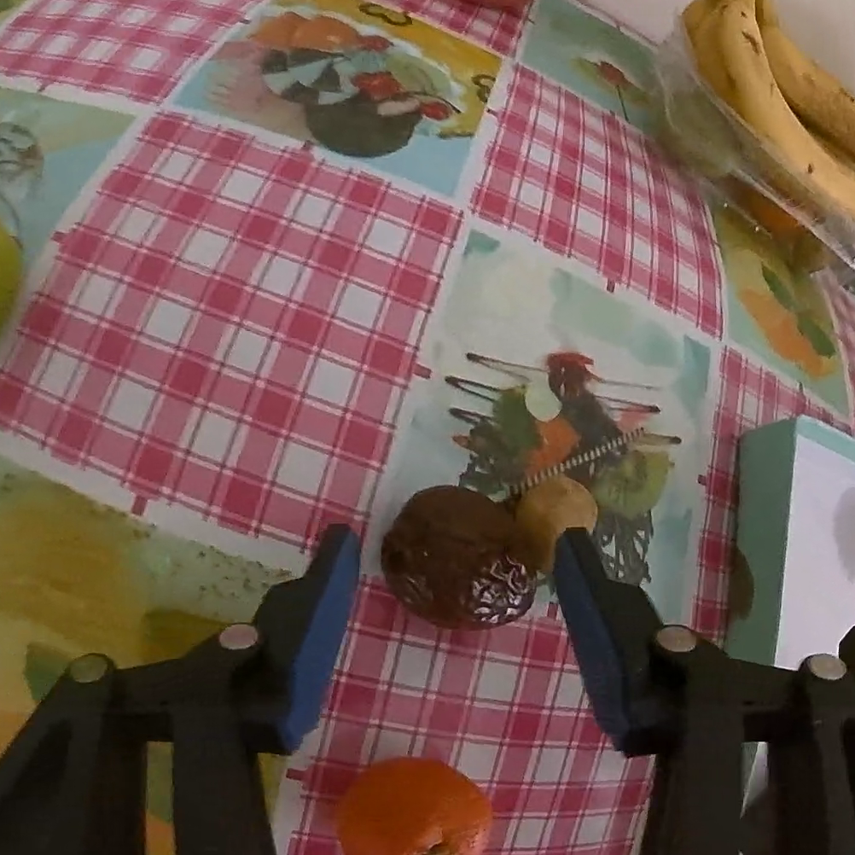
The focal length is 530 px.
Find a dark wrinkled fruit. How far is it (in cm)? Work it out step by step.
Position in the image: (456, 558)
Edges: (381, 557), (518, 557)
Span in pixels = 518 - 381 = 137 px
Physical span: about 3.2 cm
Distance = focal length * physical span / span in pixels = 530 * 3.2 / 137 = 12.4 cm
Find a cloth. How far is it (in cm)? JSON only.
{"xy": [344, 709], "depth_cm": 11.6}
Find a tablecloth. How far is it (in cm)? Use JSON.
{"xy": [238, 328], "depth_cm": 13.6}
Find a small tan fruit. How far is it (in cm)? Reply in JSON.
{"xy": [554, 511], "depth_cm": 13.2}
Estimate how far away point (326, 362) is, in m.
0.142
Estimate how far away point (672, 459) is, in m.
0.177
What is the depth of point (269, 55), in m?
0.163
